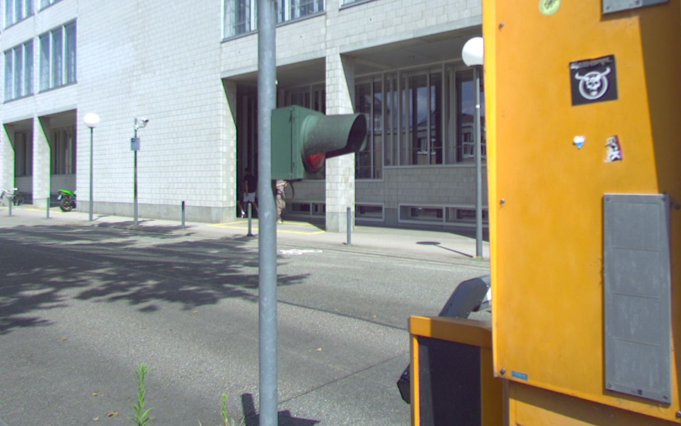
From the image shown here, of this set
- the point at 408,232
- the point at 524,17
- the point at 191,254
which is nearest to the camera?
the point at 524,17

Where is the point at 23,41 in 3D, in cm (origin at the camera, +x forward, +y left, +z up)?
(3055, 1746, 918)

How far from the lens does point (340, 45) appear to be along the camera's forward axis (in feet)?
48.4

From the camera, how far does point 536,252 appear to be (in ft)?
35.0

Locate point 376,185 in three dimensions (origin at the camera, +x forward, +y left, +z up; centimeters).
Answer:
(1749, -112, 84)

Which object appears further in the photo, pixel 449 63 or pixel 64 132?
pixel 64 132

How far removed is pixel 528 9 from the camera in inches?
53.6

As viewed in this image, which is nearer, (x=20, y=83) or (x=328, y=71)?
(x=328, y=71)

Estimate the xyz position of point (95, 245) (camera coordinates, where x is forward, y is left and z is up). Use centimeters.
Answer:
(1250, 537, -67)

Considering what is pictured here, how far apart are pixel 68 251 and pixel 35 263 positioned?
1.50 m

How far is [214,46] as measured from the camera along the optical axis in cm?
1862

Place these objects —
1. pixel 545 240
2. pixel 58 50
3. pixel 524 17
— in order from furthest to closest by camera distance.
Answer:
pixel 58 50
pixel 545 240
pixel 524 17

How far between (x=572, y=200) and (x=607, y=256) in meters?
6.09

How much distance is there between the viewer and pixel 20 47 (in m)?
30.9

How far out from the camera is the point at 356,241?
42.4 ft

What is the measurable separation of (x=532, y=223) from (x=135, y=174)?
54.2ft

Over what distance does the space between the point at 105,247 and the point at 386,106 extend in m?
9.15

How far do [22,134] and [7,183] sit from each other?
7189 millimetres

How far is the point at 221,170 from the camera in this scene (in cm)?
1866

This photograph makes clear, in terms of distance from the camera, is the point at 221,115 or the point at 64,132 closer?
the point at 221,115

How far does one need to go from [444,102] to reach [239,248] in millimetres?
10195

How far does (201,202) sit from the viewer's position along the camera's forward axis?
763 inches

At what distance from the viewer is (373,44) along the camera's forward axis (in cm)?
1412
